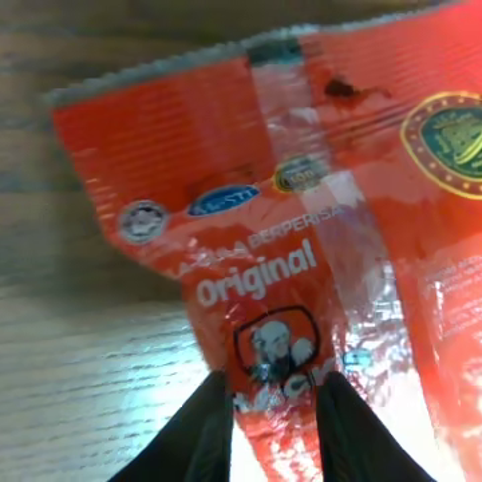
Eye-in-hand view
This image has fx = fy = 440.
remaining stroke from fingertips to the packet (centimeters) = 1.8
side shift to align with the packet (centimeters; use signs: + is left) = -1.3
